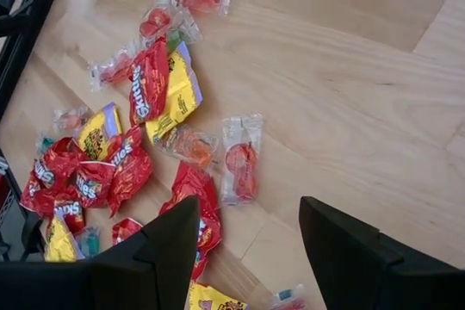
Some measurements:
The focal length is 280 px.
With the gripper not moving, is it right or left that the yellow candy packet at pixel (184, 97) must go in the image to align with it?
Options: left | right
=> right
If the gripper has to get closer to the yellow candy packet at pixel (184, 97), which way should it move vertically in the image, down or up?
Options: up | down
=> up
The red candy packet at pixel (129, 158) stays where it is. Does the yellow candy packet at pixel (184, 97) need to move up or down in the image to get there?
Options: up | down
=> down
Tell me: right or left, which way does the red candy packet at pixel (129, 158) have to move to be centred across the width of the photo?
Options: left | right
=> right
